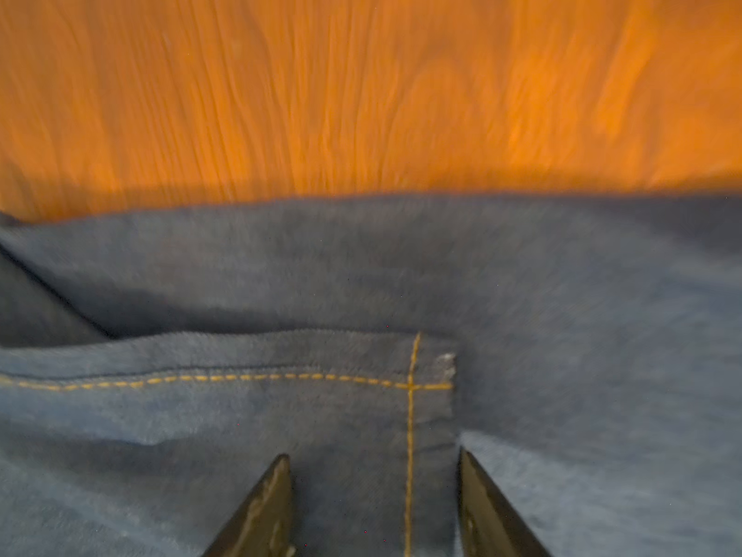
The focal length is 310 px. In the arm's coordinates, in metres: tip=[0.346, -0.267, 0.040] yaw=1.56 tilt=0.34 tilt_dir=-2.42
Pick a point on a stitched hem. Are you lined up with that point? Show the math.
Stitched hem: pixel (410, 385)
Where the gripper would land: (386, 423)
Offset right in the image ≈ 0.010 m
Offset up in the image ≈ 0.021 m
Image right, in the arm's axes = (cos(yaw), sin(yaw)) = (cos(1.56), sin(1.56)) = (0.011, 1.000)
Image up, in the arm's axes = (-sin(yaw), cos(yaw)) = (-1.000, 0.011)
Move = offset right · image right + offset up · image up = 0.010 · (0.011, 1.000) + 0.021 · (-1.000, 0.011) = (-0.021, 0.010) m
New position = tip + move = (0.346, -0.267) + (-0.021, 0.010) = (0.325, -0.257) m
Length of the move = √((-0.021)² + 0.010²) = 0.023 m
Lined up (within 0.02 m)? 0.023 ≥ 0.02, so no
